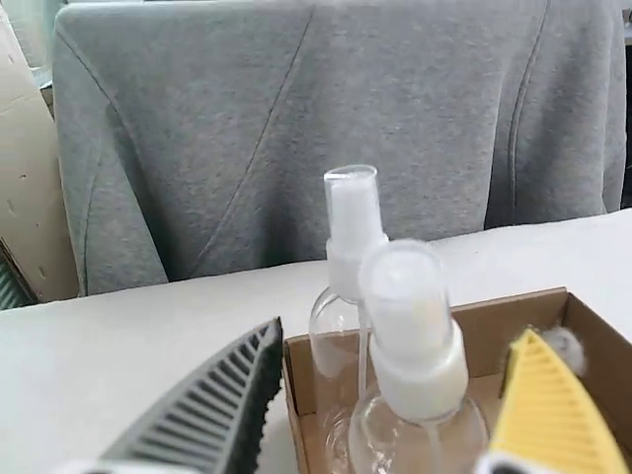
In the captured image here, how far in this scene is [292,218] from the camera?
15.47 inches

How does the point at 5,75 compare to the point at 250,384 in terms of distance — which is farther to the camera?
the point at 5,75

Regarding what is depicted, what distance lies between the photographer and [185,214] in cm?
39.1

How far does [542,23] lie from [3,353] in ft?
1.611

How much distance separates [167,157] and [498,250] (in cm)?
29.3

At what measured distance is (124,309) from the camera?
1.147 feet

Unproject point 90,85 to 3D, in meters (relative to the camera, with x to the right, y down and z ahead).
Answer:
(-0.168, -0.113, 0.330)

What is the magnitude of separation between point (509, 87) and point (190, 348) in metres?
0.337

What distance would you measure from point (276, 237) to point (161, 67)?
16.6 centimetres

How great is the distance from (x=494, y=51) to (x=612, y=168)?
192 mm

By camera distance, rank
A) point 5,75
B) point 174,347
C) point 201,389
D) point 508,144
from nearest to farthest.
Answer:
point 201,389 → point 174,347 → point 508,144 → point 5,75

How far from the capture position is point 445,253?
0.392 metres

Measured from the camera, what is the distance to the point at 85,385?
11.32 inches

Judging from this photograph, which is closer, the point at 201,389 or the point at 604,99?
the point at 201,389

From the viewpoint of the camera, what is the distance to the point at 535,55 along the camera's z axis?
379 millimetres

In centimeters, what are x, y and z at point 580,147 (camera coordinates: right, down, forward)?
(24.4, -8.4, 41.6)

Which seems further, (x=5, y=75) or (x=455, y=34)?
(x=5, y=75)

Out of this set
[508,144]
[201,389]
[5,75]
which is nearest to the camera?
[201,389]

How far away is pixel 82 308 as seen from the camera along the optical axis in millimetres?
357

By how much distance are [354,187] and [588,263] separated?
298mm

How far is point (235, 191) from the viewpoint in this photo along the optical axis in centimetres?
38.2

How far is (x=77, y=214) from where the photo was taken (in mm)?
360

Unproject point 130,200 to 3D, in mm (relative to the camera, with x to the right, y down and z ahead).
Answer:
(-156, -31, 372)
